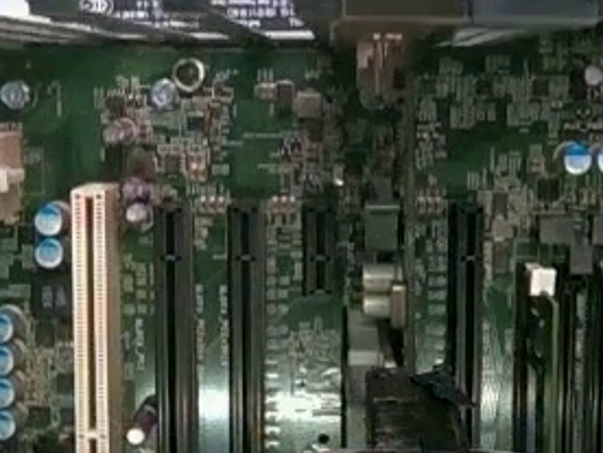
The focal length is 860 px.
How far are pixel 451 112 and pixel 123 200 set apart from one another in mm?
95

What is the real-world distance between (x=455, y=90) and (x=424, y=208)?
0.034 meters

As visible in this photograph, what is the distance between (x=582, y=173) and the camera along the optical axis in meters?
0.239

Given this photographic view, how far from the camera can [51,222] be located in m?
0.242

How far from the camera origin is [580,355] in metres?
0.246

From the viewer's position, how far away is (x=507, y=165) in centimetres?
24.0

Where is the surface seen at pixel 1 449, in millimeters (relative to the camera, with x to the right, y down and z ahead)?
(-84, 62, 258)

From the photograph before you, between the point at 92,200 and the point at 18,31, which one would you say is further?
the point at 92,200

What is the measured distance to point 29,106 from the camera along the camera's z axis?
0.245 meters

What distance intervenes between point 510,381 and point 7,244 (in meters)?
0.148

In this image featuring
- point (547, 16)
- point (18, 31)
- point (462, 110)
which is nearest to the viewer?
point (547, 16)

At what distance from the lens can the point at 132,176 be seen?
0.239 meters

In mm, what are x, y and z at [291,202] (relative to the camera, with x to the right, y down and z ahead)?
(-2, -7, 245)

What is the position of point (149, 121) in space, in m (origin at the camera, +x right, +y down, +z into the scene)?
(-0.042, -0.030, 0.244)

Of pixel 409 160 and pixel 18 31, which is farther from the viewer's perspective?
pixel 409 160

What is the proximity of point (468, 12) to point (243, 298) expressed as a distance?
138 mm

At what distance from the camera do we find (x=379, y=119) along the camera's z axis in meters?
0.240

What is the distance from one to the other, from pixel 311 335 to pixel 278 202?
40 millimetres

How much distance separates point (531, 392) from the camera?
24.9 centimetres

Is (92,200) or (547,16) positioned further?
(92,200)

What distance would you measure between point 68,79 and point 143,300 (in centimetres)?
6.5

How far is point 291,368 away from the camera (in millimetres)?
253

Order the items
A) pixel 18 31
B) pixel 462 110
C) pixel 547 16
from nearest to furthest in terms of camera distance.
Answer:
pixel 547 16
pixel 18 31
pixel 462 110
